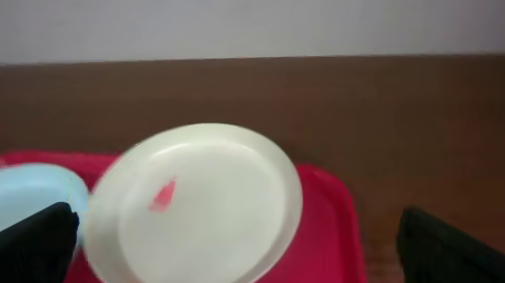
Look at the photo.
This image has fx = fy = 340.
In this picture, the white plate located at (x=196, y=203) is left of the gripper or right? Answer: left
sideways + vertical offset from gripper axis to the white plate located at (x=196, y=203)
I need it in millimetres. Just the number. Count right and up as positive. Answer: -36, -145
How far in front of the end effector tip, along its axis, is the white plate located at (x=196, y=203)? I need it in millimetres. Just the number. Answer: 168
